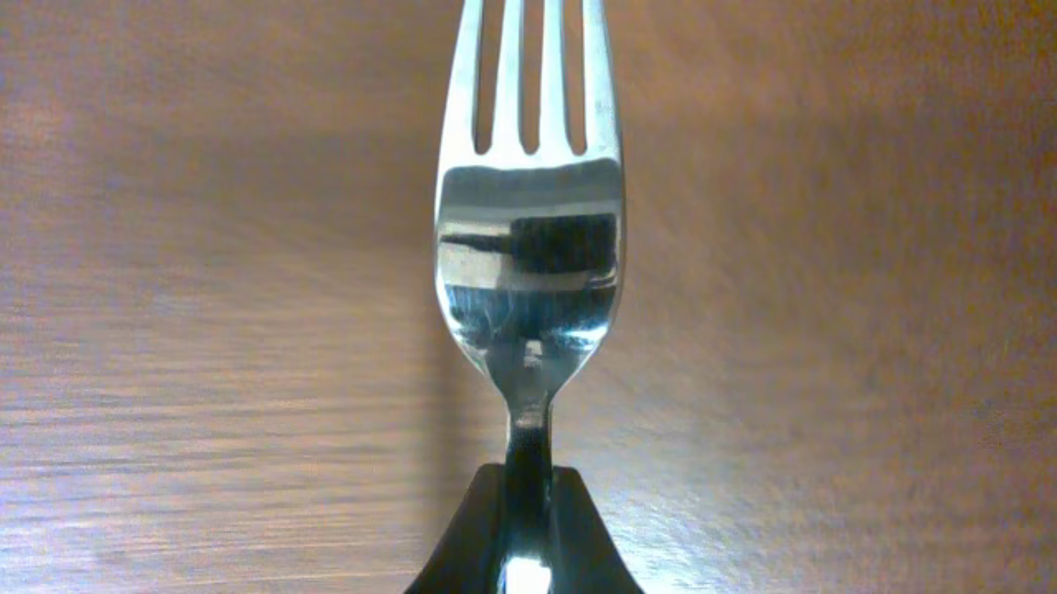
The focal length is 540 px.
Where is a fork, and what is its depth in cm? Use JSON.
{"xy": [530, 205], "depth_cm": 7.2}
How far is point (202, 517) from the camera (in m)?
0.148
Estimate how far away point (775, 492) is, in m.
0.155
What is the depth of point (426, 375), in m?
0.147
